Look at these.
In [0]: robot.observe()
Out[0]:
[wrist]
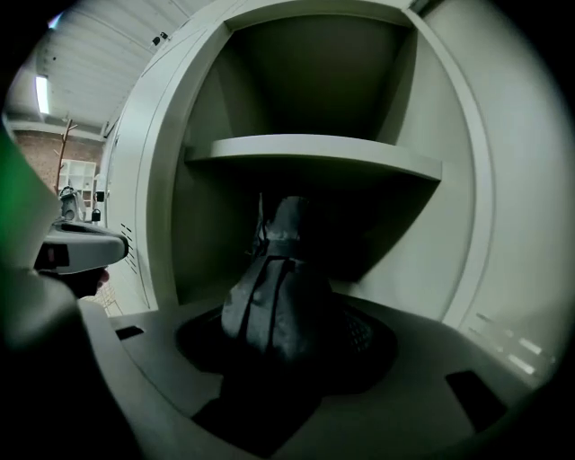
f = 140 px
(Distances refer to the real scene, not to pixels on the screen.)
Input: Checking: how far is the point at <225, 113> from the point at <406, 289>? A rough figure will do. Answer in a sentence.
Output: The point at <406, 289> lies at a distance from the point at <225, 113> of about 0.36 meters.
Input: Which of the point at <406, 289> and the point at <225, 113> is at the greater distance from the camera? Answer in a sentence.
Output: Checking the point at <406, 289> against the point at <225, 113>, the farther from the camera turns out to be the point at <225, 113>.
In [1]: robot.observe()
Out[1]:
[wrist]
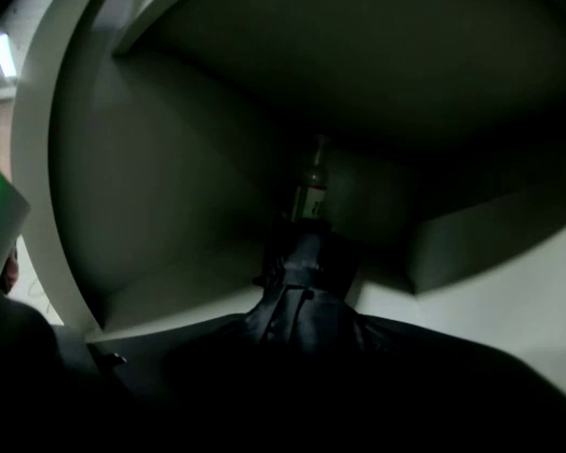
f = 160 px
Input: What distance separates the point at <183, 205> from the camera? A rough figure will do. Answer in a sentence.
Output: Along the camera's viewing axis, the point at <183, 205> is 0.16 meters out.
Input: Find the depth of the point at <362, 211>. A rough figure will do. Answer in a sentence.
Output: Seen from the camera, the point at <362, 211> lies at a depth of 0.32 meters.
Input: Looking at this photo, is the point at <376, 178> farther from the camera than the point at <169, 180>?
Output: yep
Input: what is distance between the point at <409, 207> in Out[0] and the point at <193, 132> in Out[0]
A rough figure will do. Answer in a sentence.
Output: The real-world distance between the point at <409, 207> in Out[0] and the point at <193, 132> in Out[0] is approximately 0.29 meters.
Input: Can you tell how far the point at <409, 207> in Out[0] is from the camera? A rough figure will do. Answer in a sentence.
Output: The point at <409, 207> in Out[0] appears at a camera distance of 0.13 meters.
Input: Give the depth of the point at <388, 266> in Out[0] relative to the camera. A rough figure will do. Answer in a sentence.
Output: The camera sees the point at <388, 266> in Out[0] at a depth of 0.17 meters.
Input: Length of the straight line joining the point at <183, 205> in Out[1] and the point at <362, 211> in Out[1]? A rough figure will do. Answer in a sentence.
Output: As the crow flies, the point at <183, 205> in Out[1] to the point at <362, 211> in Out[1] is 0.31 meters.
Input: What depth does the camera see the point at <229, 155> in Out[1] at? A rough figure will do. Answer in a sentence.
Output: Along the camera's viewing axis, the point at <229, 155> in Out[1] is 0.19 meters out.
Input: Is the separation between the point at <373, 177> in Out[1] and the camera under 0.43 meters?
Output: yep
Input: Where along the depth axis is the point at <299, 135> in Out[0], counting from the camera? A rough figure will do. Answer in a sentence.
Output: The point at <299, 135> in Out[0] appears at a camera distance of 0.10 meters.
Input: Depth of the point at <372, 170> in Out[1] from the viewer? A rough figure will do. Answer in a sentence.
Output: The camera is separated from the point at <372, 170> in Out[1] by 0.29 meters.
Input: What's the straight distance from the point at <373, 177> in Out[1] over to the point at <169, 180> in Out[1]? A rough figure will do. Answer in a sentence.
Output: The point at <169, 180> in Out[1] lies at a distance from the point at <373, 177> in Out[1] of about 0.33 meters.
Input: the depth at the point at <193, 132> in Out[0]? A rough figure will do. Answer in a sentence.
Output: The distance from the camera to the point at <193, 132> in Out[0] is 0.13 meters.
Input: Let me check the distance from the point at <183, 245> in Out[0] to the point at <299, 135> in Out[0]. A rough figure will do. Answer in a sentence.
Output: The point at <183, 245> in Out[0] and the point at <299, 135> in Out[0] are 0.18 meters apart.
